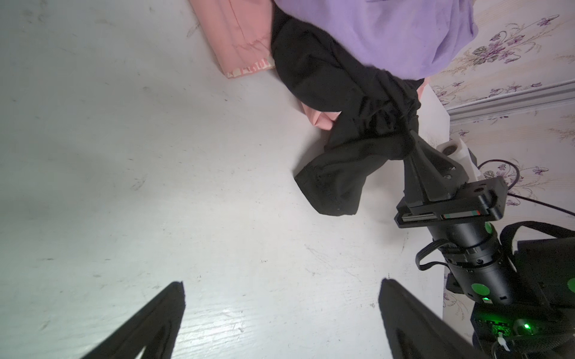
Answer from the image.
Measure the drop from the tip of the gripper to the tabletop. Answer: 3.7 inches
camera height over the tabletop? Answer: 6.6 inches
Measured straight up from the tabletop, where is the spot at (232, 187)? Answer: 0.0 inches
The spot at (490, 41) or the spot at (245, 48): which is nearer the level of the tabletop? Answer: the spot at (245, 48)
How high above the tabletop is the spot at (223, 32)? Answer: 0.7 inches
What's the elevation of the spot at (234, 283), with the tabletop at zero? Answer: 0.0 inches
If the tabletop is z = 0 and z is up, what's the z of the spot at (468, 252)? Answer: 4.7 inches
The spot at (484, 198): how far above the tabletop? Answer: 5.4 inches
